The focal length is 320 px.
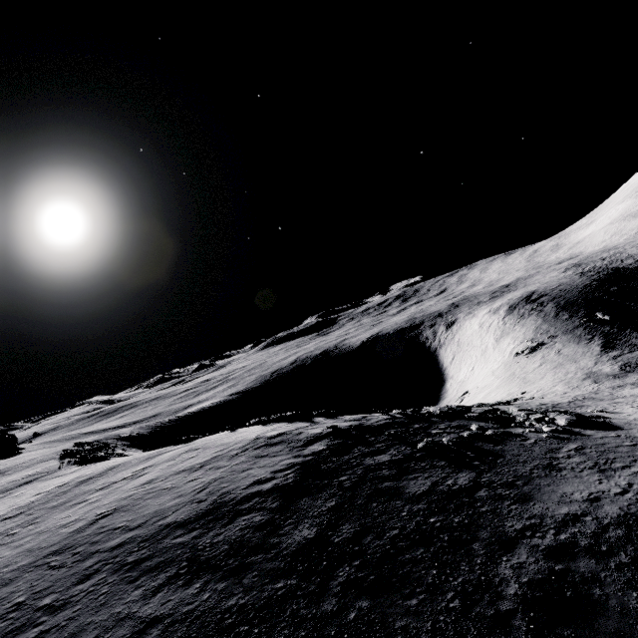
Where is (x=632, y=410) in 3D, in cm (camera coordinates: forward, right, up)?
(2031, 1996, -581)

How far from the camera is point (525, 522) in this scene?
966cm

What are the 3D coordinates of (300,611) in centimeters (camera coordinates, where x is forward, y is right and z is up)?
(795, -46, -729)

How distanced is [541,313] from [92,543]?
71.8 m

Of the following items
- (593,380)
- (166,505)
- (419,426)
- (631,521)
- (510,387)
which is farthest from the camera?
(510,387)

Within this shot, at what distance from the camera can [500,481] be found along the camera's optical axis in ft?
39.2

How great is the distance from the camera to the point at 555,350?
50.1 meters

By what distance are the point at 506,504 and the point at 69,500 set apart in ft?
77.8

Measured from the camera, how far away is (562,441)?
49.4ft

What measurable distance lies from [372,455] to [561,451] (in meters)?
8.27

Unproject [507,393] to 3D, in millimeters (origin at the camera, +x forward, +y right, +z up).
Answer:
(45062, 26685, -10491)

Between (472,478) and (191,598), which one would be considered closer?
(191,598)

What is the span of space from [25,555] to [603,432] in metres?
26.9

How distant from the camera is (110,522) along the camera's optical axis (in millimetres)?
14188

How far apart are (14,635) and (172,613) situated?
16.2 feet

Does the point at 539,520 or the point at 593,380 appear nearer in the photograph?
the point at 539,520

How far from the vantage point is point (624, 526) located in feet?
29.5

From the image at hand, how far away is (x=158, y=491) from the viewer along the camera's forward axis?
1605cm

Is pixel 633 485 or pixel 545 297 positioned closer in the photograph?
pixel 633 485

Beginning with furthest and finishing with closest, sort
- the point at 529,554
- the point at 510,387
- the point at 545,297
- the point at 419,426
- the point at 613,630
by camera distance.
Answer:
the point at 545,297, the point at 510,387, the point at 419,426, the point at 529,554, the point at 613,630

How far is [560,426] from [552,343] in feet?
140

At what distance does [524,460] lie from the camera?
13547 mm

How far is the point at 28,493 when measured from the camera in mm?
25750
